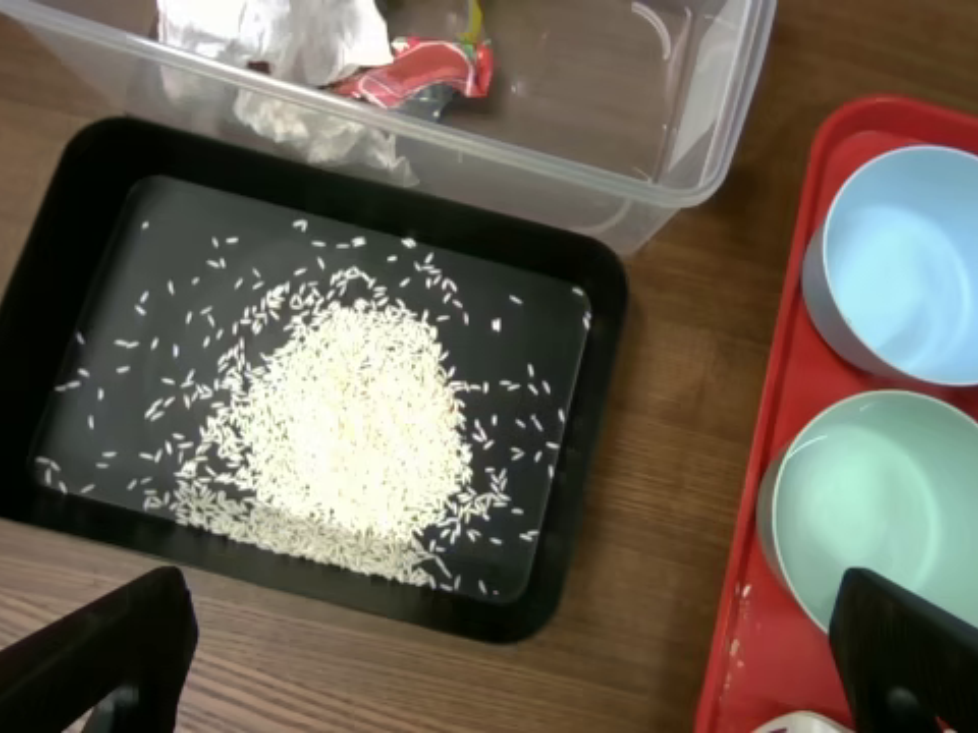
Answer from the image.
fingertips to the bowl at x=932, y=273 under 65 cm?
Yes.
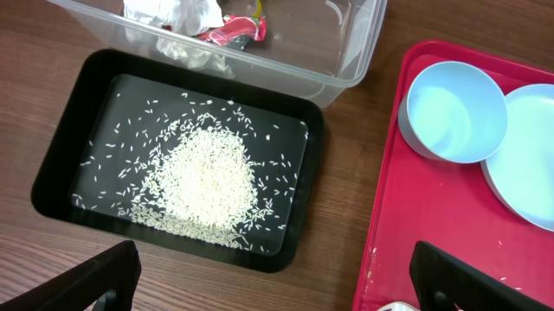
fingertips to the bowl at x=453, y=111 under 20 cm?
No.
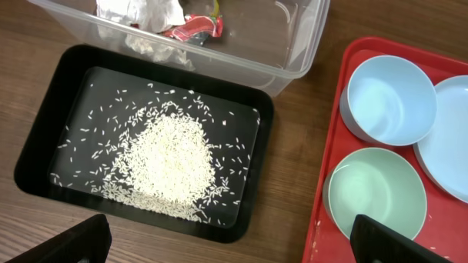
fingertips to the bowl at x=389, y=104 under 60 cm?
Yes.
